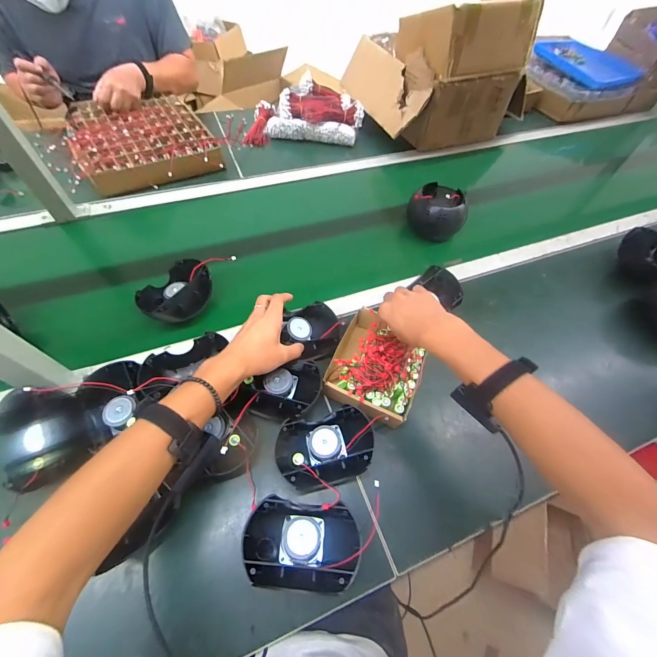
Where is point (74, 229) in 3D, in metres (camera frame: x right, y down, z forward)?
(-0.637, -0.248, 0.782)

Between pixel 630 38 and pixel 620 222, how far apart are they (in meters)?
0.83

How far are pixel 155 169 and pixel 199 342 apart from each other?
521 mm

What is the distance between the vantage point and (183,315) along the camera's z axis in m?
0.54

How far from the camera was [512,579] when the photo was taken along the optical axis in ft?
2.79

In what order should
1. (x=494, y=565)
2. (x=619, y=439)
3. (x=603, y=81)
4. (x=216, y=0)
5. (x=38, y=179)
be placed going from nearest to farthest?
(x=619, y=439)
(x=38, y=179)
(x=494, y=565)
(x=603, y=81)
(x=216, y=0)

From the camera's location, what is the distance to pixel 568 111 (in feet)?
3.58

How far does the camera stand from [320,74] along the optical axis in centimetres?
140.5

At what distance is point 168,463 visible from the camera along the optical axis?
0.32 m

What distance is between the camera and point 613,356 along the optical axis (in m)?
0.64

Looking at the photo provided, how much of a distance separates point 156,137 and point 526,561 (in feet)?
4.83

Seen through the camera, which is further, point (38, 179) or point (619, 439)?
point (38, 179)

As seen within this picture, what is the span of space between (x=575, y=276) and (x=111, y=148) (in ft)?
3.71

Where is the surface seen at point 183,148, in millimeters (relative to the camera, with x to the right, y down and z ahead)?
(-370, -457, 798)

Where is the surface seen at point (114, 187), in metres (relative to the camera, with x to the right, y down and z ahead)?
(-0.506, -0.333, 0.740)

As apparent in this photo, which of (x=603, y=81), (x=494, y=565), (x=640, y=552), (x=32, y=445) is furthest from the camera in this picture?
(x=603, y=81)

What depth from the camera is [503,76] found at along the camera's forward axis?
0.86 metres

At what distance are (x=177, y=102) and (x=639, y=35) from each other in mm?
1551

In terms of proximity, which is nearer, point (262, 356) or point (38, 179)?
point (262, 356)

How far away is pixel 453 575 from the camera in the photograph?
0.81m

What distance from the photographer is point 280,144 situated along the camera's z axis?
0.96 metres

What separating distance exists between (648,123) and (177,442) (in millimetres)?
1912

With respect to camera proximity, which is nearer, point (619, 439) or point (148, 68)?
point (619, 439)
